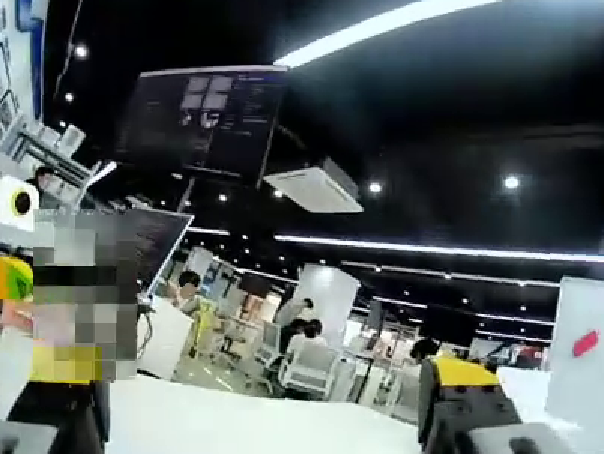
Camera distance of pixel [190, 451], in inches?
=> 13.4 inches, roughly.
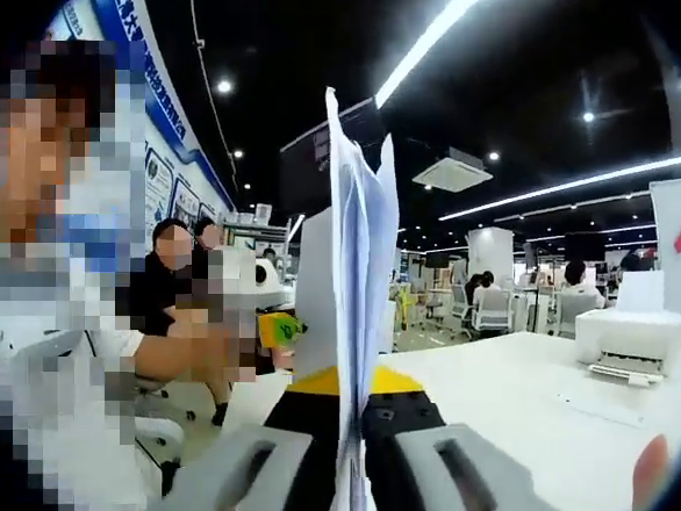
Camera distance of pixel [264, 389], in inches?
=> 16.5 inches, roughly.
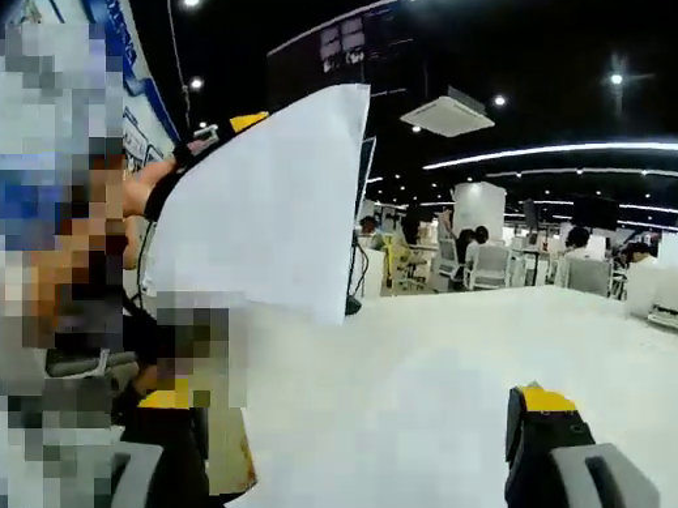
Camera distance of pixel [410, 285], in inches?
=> 181.9 inches, roughly.
